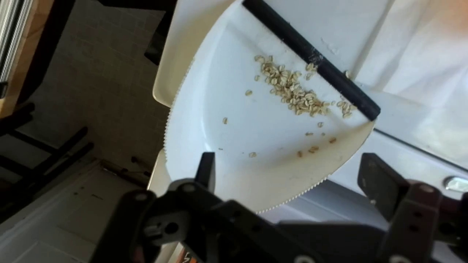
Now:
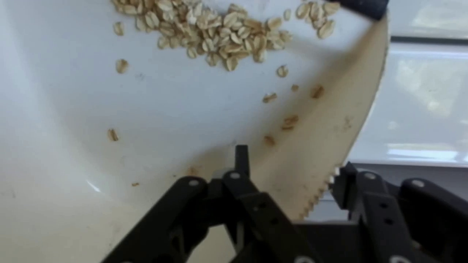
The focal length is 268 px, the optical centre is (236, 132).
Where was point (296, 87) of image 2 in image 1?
[324, 134]
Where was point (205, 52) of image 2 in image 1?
[290, 102]
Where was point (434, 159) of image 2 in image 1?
hidden
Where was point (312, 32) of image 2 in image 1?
[340, 114]
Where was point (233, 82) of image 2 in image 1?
[295, 120]
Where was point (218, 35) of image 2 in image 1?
[299, 98]
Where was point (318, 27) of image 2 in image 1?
[344, 113]
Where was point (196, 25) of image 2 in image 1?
[292, 91]
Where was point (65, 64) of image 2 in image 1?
[224, 81]
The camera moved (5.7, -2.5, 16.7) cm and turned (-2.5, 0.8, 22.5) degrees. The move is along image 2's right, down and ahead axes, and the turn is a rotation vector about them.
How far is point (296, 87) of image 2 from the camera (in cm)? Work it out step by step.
Same point in image 1: (324, 134)
Lens distortion: small
Without the rotation = (324, 134) rotated by (2.5, -0.8, -22.5) degrees = (312, 90)
Disparity in x = 312 − 296 = 16 px
Pixels from centre = 312 − 236 = 76 px
Depth = (focal length × move right − pixels from centre × move ahead) ÷ disparity = (268 × 5.7 − 76 × 16.7) ÷ 16 = (1527.6 − 1269.2) ÷ 16 = 258.4 ÷ 16 = 16.1 cm
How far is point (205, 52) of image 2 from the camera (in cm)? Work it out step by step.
Same point in image 1: (290, 102)
Lens distortion: small
Without the rotation = (290, 102) rotated by (2.5, -0.8, -22.5) degrees = (269, 73)
Disparity in x = 269 − 205 = 64 px
Pixels from centre = 269 − 236 = 33 px
Depth = (focal length × move right − pixels from centre × move ahead) ÷ disparity = (268 × 5.7 − 33 × 16.7) ÷ 64 = (1527.6 − 551.1) ÷ 64 = 976.5 ÷ 64 = 15.3 cm
